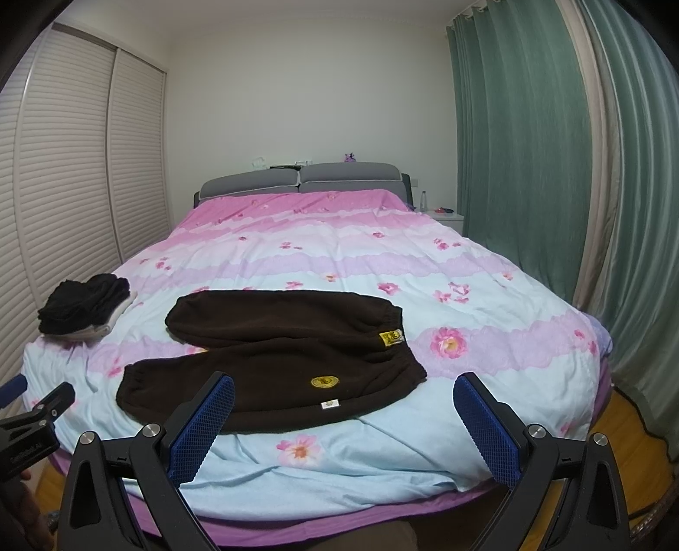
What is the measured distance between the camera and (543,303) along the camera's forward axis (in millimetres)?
557

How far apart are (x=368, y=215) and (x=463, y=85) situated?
1834mm

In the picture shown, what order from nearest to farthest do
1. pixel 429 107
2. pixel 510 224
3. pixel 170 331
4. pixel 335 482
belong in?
1. pixel 335 482
2. pixel 170 331
3. pixel 510 224
4. pixel 429 107

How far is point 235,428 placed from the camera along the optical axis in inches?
12.69

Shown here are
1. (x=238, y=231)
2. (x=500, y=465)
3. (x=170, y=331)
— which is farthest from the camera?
(x=238, y=231)

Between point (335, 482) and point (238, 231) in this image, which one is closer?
point (335, 482)

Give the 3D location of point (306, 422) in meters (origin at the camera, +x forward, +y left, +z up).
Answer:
(0.335, 0.047, -0.206)

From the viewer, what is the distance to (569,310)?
20.28 inches

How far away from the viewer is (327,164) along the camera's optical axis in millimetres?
2264

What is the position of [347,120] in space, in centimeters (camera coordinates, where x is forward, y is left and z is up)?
(226.0, -7.1, 149.2)

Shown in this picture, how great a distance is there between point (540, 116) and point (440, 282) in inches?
62.62

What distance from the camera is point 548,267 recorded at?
1.366 meters

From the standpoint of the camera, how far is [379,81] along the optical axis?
2098 mm

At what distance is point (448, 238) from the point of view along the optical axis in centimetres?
99.5

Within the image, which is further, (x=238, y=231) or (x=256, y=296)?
(x=238, y=231)

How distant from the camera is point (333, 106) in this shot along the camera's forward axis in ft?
7.216

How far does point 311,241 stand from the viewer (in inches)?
39.97

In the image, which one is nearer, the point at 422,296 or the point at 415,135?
the point at 422,296

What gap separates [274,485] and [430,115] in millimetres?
2887

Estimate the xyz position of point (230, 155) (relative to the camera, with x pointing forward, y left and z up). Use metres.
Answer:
(2.272, 1.063, 1.184)

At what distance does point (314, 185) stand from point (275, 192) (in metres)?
0.328

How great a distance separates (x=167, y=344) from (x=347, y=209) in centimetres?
134.6

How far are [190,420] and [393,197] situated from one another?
73.93 inches
